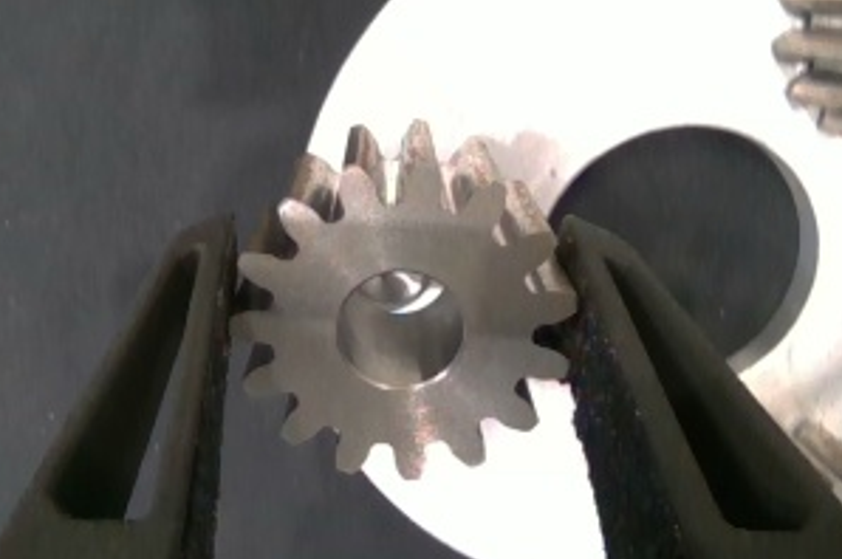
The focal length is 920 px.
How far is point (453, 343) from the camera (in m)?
0.115
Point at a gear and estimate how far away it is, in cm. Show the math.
Pixel: (377, 244)
Edge pixels: (268, 219), (526, 378)
Apparent size = √((526 − 268)² + (378 − 219)²) = 303 px
Actual size ≈ 3.8 cm
Distance = focal length × actual size / apparent size = 920 × 3.8 / 303 = 11.5 cm
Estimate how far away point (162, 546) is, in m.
0.073
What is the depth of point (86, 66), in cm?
16.0
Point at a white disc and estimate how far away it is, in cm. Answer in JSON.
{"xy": [572, 38], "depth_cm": 15.3}
